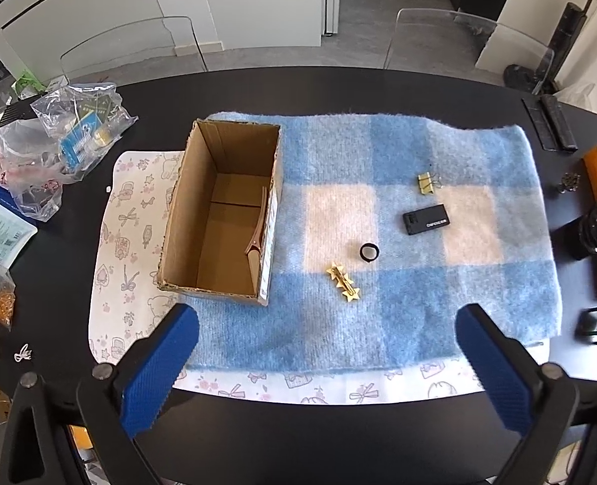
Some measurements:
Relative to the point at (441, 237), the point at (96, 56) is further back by 40.4 in.
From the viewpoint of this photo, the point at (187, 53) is 59.1 in away.
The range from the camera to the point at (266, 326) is 14.9 in.
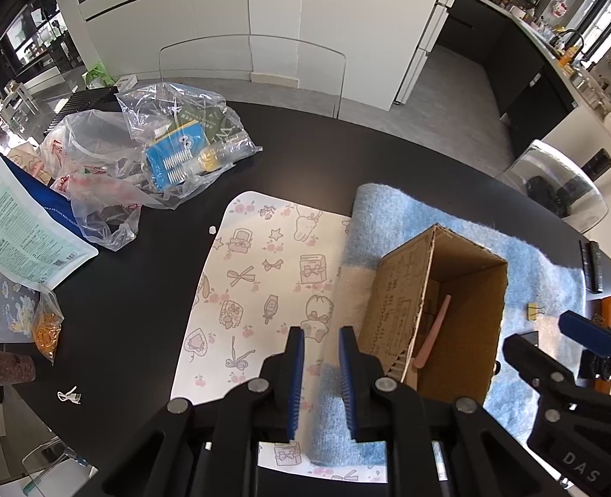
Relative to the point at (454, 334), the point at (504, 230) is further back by 5.2 in.
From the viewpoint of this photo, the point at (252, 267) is 13.8 in away.
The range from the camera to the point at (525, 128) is 47.2 in.
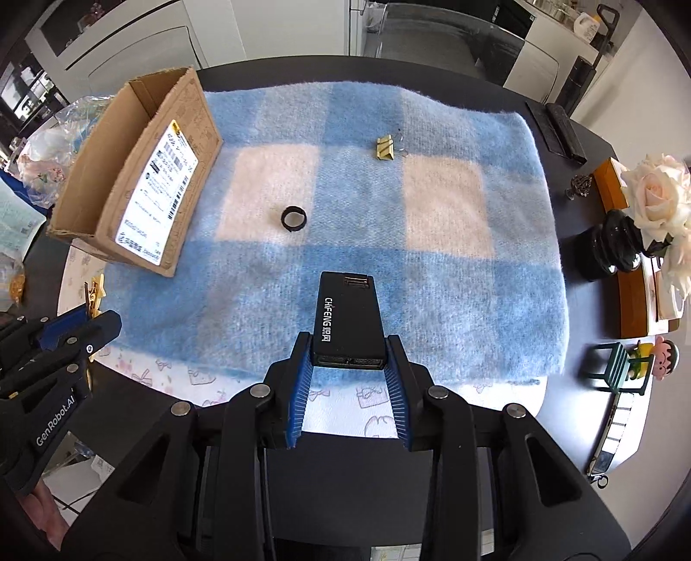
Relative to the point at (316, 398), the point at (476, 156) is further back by 1.5 in.
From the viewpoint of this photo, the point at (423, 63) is 55.6 in away.
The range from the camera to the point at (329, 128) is 11.8 in.
